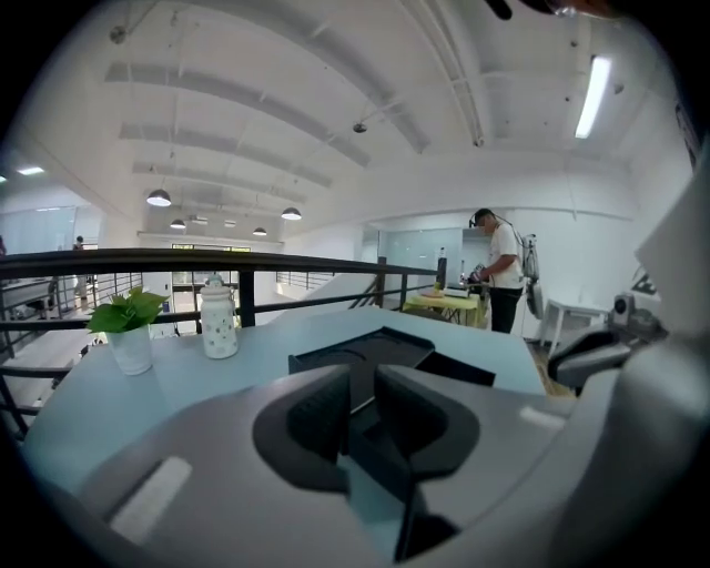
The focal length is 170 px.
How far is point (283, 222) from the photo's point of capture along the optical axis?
6457mm

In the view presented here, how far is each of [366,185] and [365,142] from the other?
3.715ft

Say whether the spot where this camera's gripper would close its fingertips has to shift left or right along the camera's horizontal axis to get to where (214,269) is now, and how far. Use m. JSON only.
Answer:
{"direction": "left", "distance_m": 0.545}

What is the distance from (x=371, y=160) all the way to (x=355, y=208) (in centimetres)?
131.8

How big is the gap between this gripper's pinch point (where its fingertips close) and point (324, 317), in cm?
66.4

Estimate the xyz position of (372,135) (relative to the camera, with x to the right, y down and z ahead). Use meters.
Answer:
(0.280, -3.056, 2.823)

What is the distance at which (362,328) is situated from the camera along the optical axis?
632mm

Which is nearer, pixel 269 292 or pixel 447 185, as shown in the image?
pixel 447 185

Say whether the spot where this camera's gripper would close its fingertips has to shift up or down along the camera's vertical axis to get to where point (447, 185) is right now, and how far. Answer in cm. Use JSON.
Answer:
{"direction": "up", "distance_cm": 201.9}

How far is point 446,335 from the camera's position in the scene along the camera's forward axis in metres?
0.579

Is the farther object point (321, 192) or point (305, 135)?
point (321, 192)

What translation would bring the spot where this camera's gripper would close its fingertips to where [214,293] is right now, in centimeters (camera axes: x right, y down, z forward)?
(-33.1, -2.8, 19.7)

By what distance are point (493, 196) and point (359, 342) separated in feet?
11.960

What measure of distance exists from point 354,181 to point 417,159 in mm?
1821

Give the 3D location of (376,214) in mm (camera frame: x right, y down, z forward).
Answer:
(440, -1670, 3940)

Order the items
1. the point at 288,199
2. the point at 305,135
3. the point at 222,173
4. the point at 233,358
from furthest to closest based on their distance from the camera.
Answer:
the point at 288,199
the point at 222,173
the point at 305,135
the point at 233,358

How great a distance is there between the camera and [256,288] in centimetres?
628.7

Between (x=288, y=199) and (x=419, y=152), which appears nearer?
(x=419, y=152)

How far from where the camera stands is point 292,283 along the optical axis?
6.523m

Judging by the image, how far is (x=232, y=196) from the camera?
452.2 cm

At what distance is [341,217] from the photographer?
4.638 metres

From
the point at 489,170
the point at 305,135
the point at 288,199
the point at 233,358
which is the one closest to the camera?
the point at 233,358

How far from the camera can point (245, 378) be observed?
267 mm

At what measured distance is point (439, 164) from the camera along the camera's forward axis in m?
2.923

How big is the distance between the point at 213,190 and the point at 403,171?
5.665 metres

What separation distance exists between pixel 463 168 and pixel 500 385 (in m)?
3.901

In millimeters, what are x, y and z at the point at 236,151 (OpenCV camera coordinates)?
(-2791, -3006, 2731)
